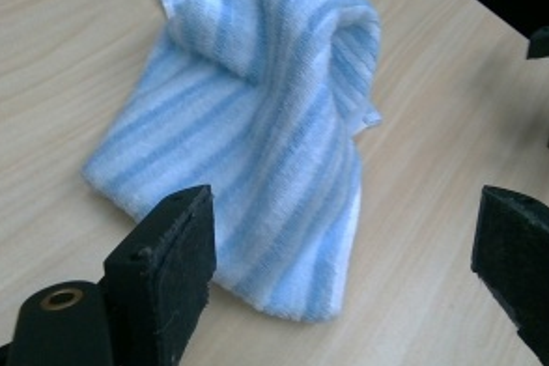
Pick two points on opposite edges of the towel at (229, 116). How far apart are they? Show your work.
Physical span ≈ 13.1 cm
Endpoints: (142, 78), (361, 174)
Apparent span = √((361 - 142)² + (174 - 78)²) = 239 px
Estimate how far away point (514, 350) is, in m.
0.237
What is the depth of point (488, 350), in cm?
23.2
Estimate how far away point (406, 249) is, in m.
0.246
